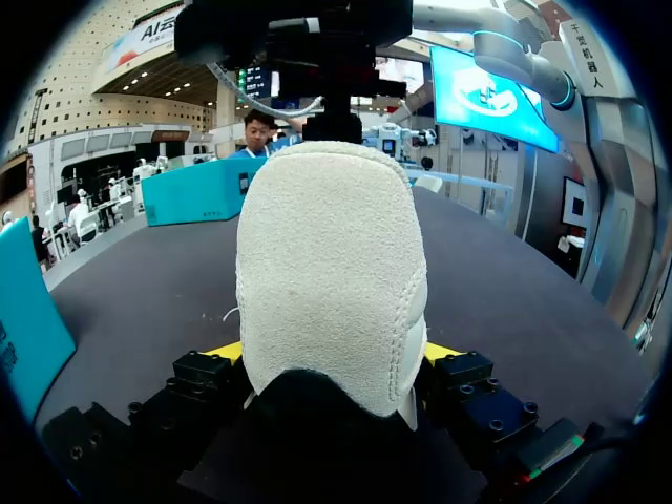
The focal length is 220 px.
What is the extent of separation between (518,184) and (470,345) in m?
2.043

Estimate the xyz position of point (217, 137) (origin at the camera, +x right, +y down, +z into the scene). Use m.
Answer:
(-3.242, -3.361, 4.931)

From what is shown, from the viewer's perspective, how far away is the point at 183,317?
16.5 centimetres

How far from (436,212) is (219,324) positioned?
1.712 ft

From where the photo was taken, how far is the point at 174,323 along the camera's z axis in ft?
0.509

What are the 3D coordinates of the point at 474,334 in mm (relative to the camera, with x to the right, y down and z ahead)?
(113, 62, 146)

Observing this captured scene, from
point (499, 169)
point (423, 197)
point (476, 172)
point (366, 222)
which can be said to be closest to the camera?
point (366, 222)

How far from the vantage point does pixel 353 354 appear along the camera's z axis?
0.184 feet

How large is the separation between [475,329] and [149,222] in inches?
28.75

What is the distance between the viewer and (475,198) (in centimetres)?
300.7

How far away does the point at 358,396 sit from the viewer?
5.5 cm

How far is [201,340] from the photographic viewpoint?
0.143 meters

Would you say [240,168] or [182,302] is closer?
[182,302]

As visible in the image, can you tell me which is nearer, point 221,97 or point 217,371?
point 217,371

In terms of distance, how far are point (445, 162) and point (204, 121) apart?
7.206 metres

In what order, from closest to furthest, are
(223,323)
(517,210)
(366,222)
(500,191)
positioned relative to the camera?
(366,222)
(223,323)
(517,210)
(500,191)

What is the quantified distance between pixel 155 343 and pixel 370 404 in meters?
0.177

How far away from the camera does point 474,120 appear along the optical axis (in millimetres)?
1067

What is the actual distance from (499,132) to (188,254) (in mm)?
1770

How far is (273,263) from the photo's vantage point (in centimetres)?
5.9

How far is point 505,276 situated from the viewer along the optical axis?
224mm

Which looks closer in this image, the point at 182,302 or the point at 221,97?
the point at 182,302

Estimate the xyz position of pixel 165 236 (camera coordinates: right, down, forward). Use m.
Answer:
(-0.363, -0.044, 0.377)
